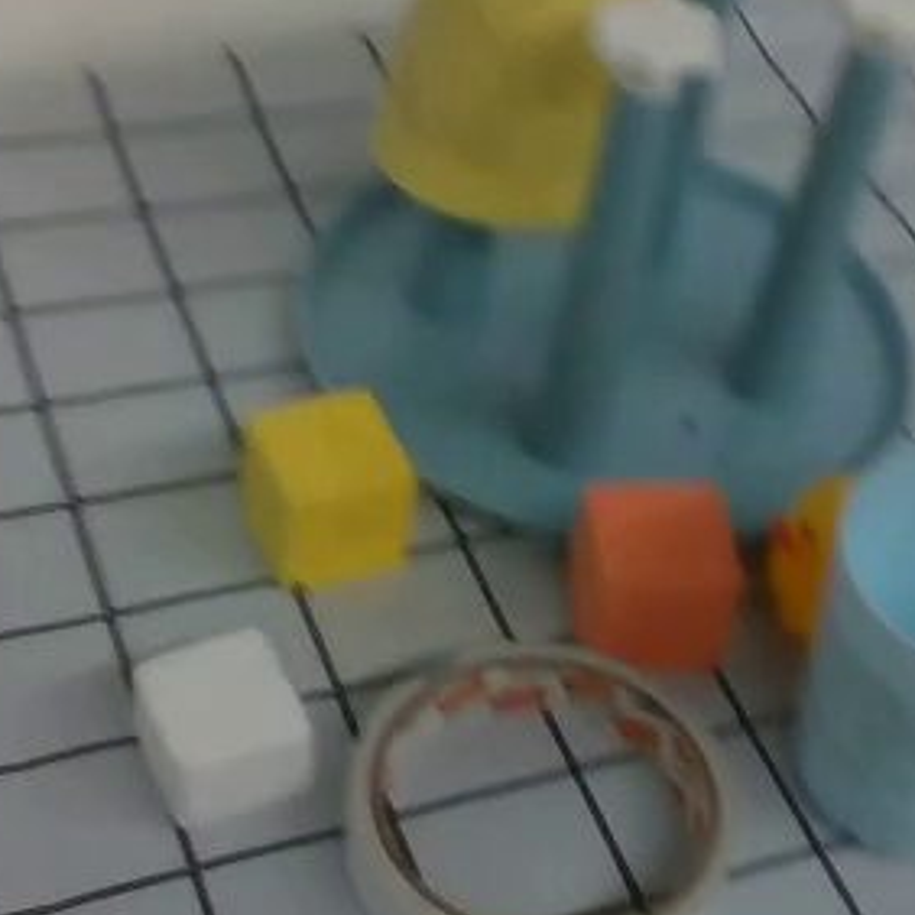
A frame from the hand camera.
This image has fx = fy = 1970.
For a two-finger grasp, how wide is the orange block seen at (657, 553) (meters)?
I'd put it at 0.046 m.
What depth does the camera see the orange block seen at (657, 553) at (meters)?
Roughly 0.496 m.
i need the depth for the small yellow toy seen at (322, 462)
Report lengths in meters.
0.504 m, roughly.
